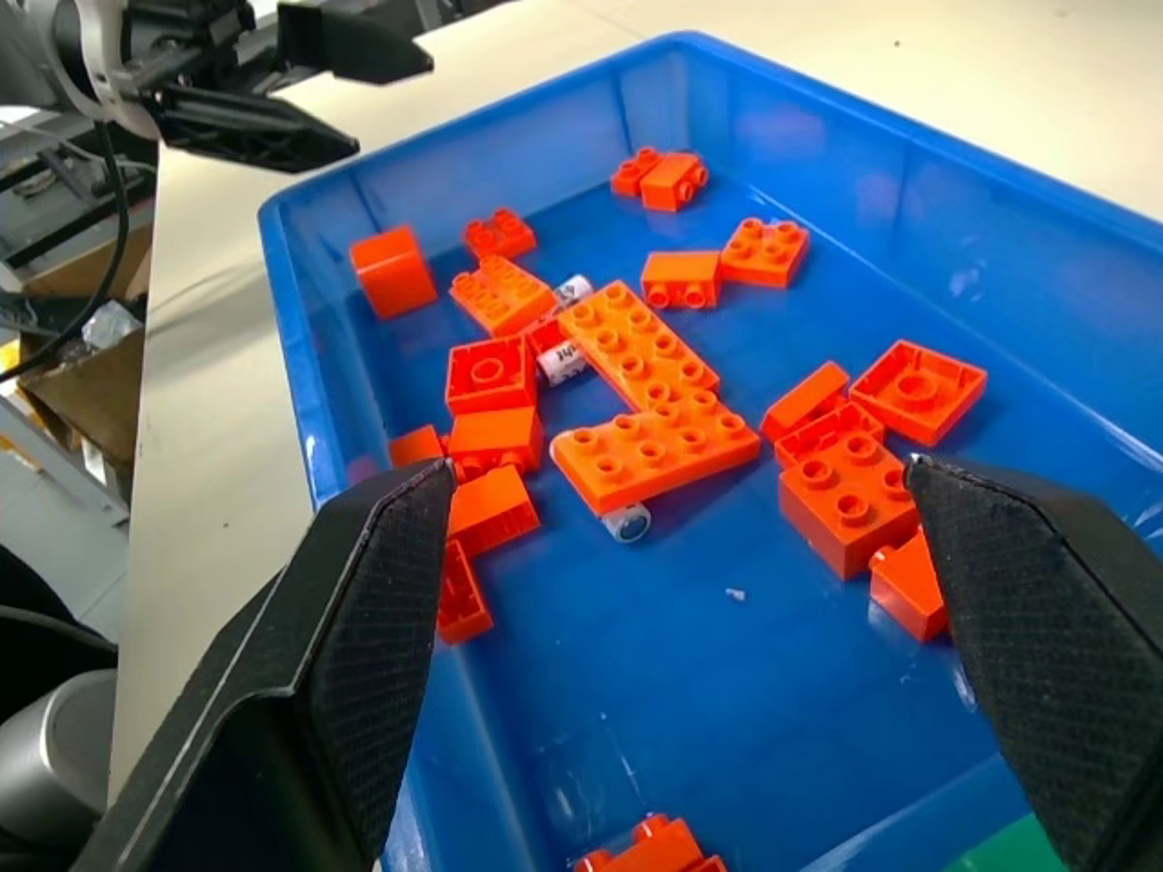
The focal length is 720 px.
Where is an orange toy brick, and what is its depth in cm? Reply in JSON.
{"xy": [914, 389], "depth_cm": 22.2}
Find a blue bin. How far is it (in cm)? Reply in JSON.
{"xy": [782, 718], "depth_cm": 17.3}
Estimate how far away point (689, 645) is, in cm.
19.0
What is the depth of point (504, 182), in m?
0.362
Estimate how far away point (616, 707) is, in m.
0.183
